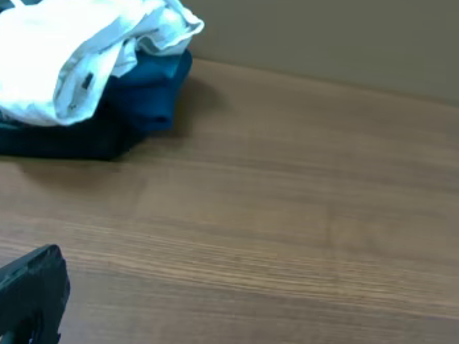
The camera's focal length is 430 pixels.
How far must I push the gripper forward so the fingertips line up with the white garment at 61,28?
~260 mm
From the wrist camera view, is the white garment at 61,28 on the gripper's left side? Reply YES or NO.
YES
